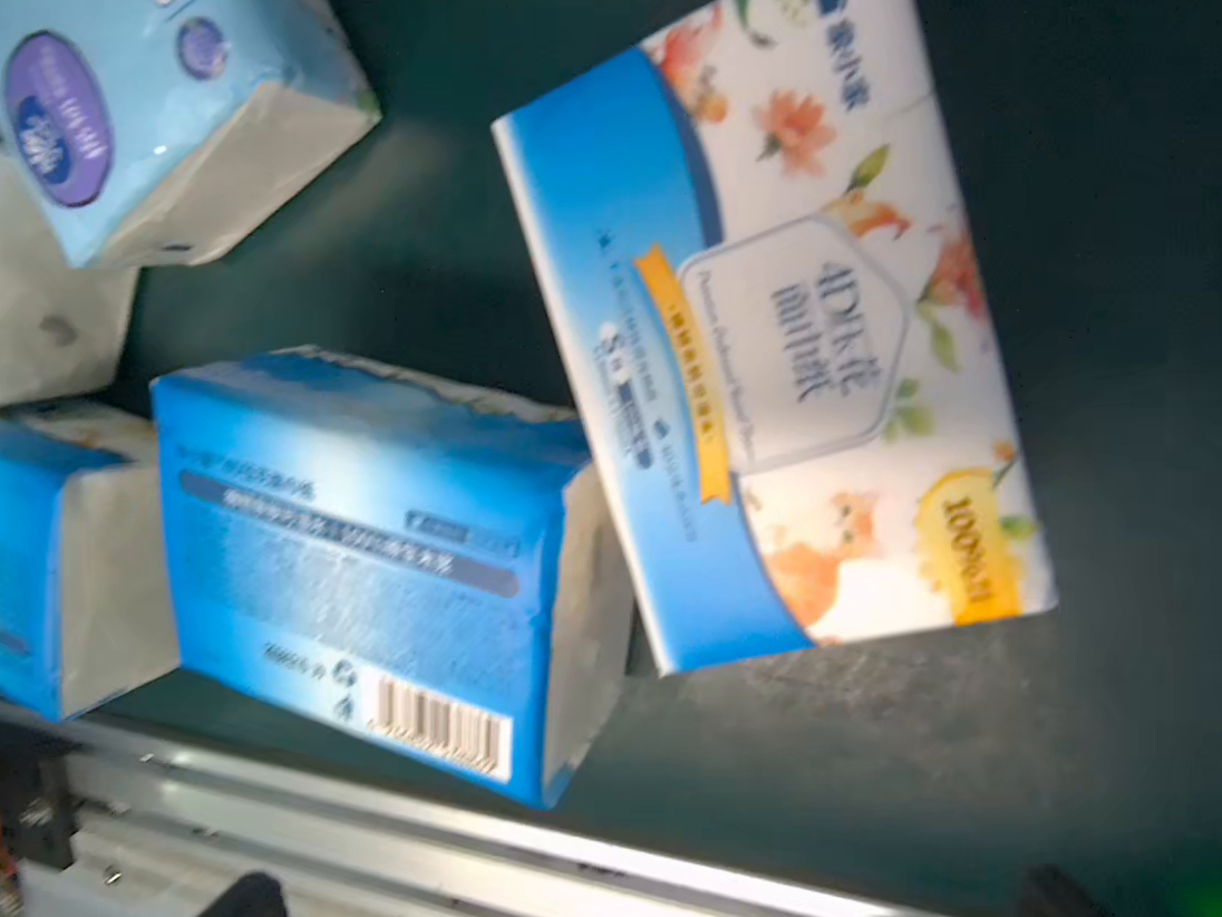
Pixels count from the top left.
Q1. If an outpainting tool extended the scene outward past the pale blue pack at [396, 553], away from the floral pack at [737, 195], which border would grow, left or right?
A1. left

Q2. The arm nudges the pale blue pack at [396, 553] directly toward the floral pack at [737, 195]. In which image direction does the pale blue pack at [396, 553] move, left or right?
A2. right

